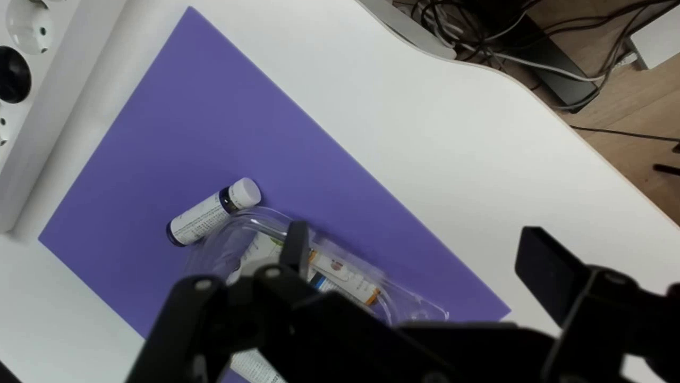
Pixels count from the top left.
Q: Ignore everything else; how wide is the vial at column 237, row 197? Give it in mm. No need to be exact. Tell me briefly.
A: Roughly 23 mm.
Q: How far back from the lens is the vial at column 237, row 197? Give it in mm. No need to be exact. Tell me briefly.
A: About 284 mm.
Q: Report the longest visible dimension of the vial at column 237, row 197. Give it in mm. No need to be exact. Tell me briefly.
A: About 81 mm.
